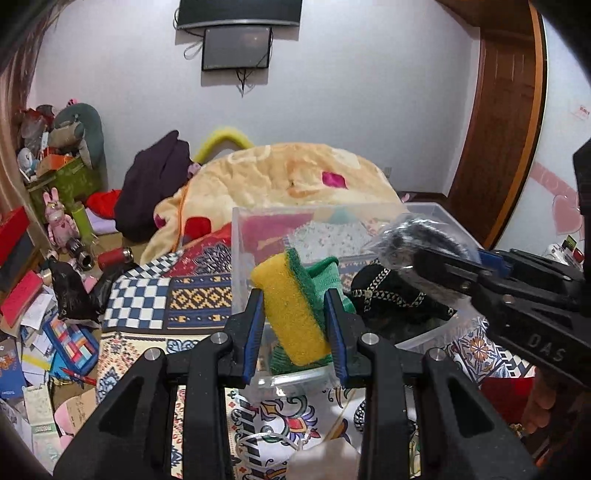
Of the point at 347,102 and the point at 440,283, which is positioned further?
the point at 347,102

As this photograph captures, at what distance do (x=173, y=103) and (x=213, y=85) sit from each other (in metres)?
0.276

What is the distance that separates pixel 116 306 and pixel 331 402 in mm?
242

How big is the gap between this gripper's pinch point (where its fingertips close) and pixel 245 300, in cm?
3.5

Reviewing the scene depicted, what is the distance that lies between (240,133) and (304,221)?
4.374ft

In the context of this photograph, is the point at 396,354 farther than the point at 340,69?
No

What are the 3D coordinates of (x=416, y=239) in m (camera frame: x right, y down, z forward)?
(0.072, 0.000, 0.122)

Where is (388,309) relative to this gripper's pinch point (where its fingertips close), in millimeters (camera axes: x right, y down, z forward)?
(82, 28, 52)

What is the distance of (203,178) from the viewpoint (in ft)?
2.215

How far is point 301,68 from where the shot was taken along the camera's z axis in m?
1.145

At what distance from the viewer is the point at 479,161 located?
4.971ft

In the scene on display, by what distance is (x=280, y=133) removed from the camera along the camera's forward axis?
4.583 ft

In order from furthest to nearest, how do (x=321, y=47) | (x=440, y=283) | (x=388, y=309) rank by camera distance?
(x=321, y=47) > (x=388, y=309) > (x=440, y=283)

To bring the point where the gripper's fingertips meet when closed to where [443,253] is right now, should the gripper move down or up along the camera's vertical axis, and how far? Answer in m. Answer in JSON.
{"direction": "up", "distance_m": 0.026}

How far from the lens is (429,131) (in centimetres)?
159.7

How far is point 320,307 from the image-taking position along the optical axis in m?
0.113

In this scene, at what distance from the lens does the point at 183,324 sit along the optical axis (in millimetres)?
191

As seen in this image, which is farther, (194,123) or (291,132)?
(291,132)

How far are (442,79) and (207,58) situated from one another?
1848mm

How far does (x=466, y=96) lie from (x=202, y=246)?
8.310 ft

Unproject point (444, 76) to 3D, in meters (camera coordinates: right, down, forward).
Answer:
(1.289, -1.413, 1.267)

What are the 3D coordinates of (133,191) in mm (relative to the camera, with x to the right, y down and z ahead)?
(-532, -155, 594)

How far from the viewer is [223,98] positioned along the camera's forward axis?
116.0cm

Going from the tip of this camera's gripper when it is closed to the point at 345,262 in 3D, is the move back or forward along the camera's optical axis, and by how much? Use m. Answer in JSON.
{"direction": "forward", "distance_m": 0.140}

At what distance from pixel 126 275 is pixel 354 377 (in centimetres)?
30.3

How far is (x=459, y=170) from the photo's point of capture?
1.794m

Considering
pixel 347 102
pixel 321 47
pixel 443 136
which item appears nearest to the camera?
pixel 321 47
